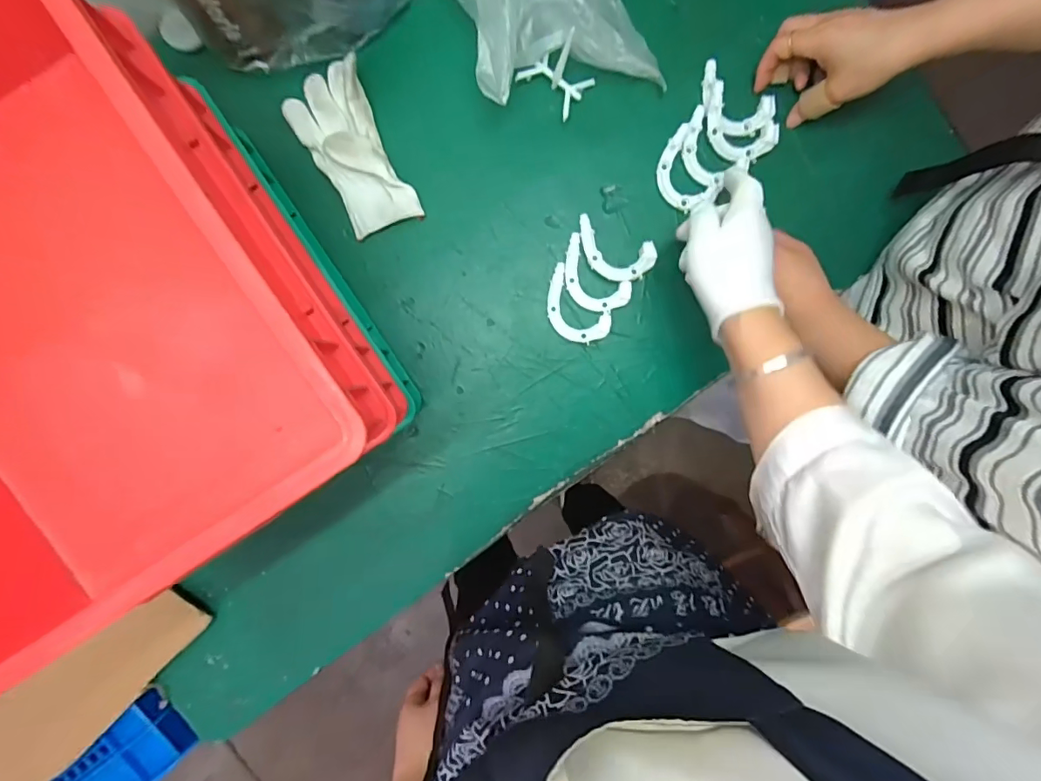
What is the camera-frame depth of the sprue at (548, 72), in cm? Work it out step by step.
Edge pixels: (571, 27), (526, 81)
Actual size parallel to the image plane: about 6.6 cm
Apparent size = sqrt((571 - 526)^2 + (81 - 27)^2) = 70 px
Focal length: about 490 px
Distance = focal length * actual size / apparent size = 490 * 6.6 / 70 = 46.2 cm
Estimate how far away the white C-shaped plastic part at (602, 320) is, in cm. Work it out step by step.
Edge pixels: (552, 275), (608, 335)
Actual size parallel to the image plane: about 8.2 cm
Apparent size = sqrt((608 - 552)^2 + (335 - 275)^2) = 82 px
Distance = focal length * actual size / apparent size = 490 * 8.2 / 82 = 49.0 cm
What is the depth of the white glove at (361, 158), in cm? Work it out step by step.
Edge pixels: (312, 73), (383, 229)
Actual size parallel to the image plane: about 16.4 cm
Apparent size = sqrt((383 - 312)^2 + (229 - 73)^2) = 171 px
Distance = focal length * actual size / apparent size = 490 * 16.4 / 171 = 47.0 cm
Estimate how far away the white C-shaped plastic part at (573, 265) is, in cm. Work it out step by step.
Edge pixels: (568, 246), (628, 303)
Actual size parallel to the image plane: about 8.4 cm
Apparent size = sqrt((628 - 568)^2 + (303 - 246)^2) = 83 px
Distance = focal length * actual size / apparent size = 490 * 8.4 / 83 = 49.6 cm
